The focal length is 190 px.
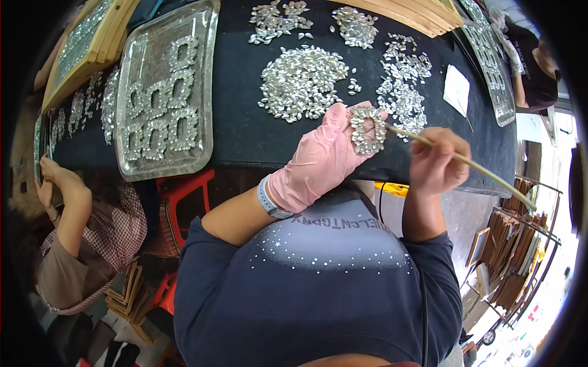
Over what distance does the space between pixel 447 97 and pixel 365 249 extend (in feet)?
1.05

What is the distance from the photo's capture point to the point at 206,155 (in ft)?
0.72

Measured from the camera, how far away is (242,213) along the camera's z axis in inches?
10.17

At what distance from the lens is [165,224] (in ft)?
1.79

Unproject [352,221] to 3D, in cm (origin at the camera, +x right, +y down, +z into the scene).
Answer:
(7.7, 4.2, 25.3)

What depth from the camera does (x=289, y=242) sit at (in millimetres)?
216

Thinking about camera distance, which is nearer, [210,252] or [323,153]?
[323,153]

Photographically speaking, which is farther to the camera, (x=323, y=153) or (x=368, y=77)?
(x=368, y=77)

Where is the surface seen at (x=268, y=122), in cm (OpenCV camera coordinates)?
(-3.8, -9.1, 23.5)

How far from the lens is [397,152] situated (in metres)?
0.26

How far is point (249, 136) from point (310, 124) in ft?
0.27

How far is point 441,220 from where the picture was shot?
0.26 m

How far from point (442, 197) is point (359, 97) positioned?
1333mm

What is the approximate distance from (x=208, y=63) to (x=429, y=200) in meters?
0.35

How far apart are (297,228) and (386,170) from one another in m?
0.16

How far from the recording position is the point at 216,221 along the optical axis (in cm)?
27.2

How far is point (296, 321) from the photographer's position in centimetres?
14.5

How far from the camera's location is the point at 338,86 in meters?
0.23

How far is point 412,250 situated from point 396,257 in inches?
3.40

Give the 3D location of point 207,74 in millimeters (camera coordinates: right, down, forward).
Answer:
(-119, -155, 191)
